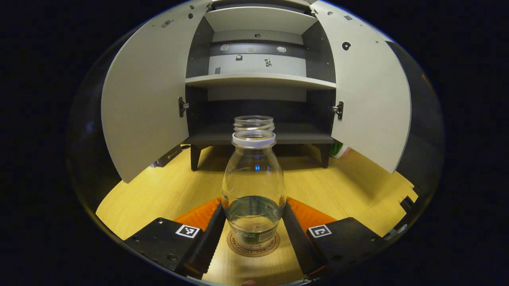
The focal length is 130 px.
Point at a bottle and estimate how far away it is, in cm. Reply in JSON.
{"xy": [253, 186], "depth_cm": 9.2}
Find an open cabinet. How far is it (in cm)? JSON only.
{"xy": [259, 79], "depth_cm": 30.3}
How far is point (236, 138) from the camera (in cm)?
9.3
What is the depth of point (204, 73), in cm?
43.8
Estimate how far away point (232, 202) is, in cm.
9.8
